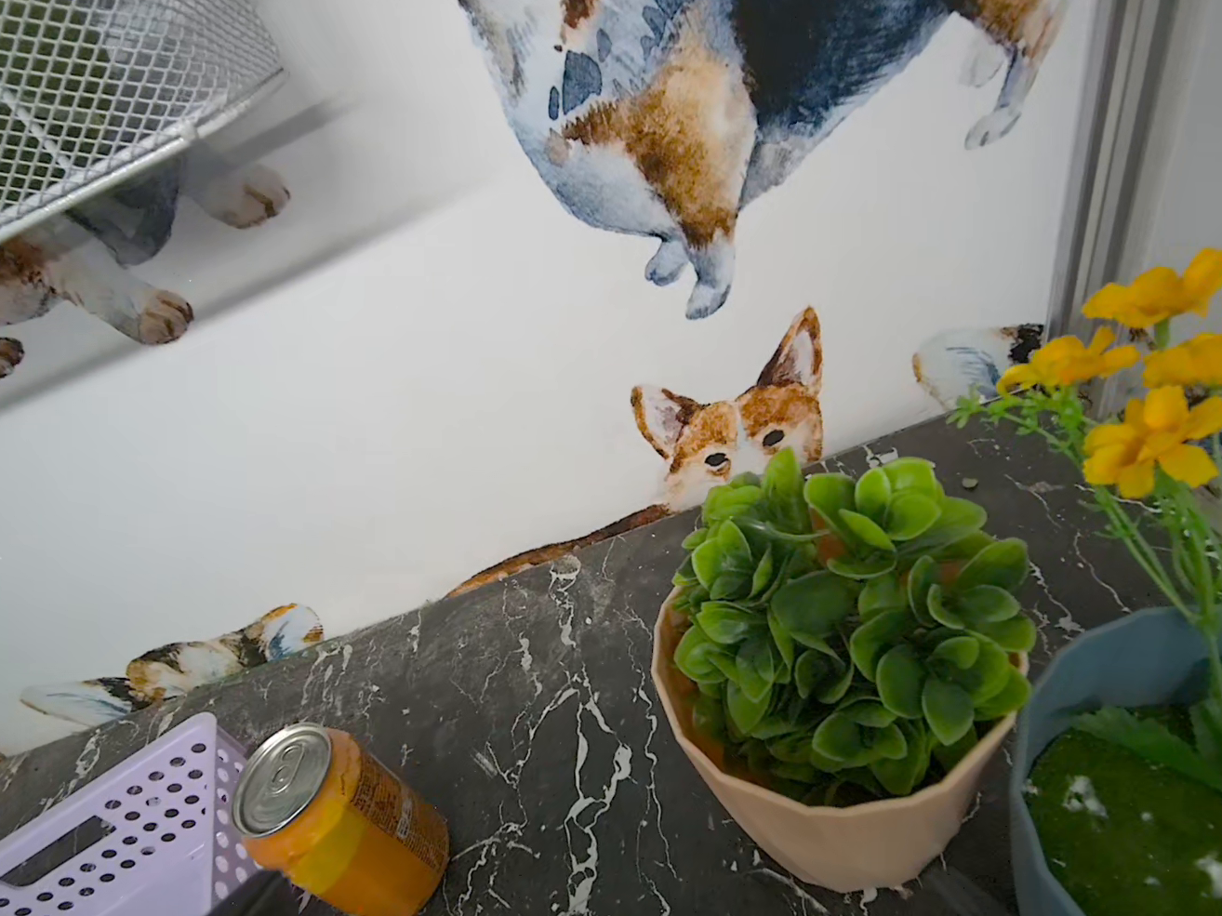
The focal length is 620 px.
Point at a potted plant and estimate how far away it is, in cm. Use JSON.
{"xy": [847, 635], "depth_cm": 21.6}
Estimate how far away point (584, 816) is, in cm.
36.4
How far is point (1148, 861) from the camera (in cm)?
20.5
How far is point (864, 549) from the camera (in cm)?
21.4
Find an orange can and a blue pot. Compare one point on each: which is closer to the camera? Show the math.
Orange can: pixel (326, 817), depth ≈ 29.5 cm
Blue pot: pixel (1145, 673), depth ≈ 22.2 cm
Compare the depths: 22.2 < 29.5
Answer: blue pot
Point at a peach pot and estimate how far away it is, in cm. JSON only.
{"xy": [853, 848], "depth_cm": 22.8}
